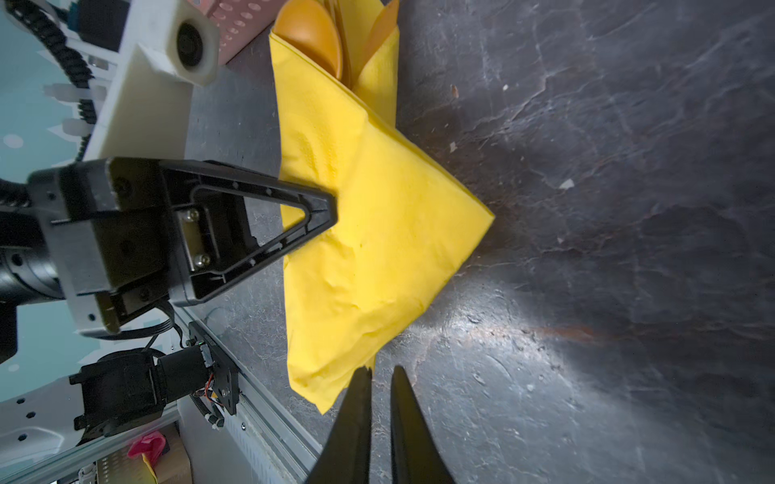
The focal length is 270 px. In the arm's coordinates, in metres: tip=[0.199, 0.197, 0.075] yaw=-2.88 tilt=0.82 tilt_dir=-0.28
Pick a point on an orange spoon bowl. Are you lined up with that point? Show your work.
Orange spoon bowl: pixel (310, 29)
Going straight down, the gripper lands at: (461, 326)
Error right in the image ≈ -0.050 m
Error up in the image ≈ 0.134 m
Image right, in the arm's axes = (cos(yaw), sin(yaw)) = (cos(-2.88), sin(-2.88)) = (-0.966, -0.259)
Image up, in the arm's axes = (-sin(yaw), cos(yaw)) = (0.259, -0.966)
Move = error right · image right + error up · image up = -0.050 · (-0.966, -0.259) + 0.134 · (0.259, -0.966) = (0.083, -0.116) m
New position = tip + move = (0.199, 0.197) + (0.083, -0.116) = (0.282, 0.081) m
Distance to move = √(0.083² + (-0.116)²) = 0.143 m
Lined up (within 0.02 m)? 0.143 ≥ 0.02, so no
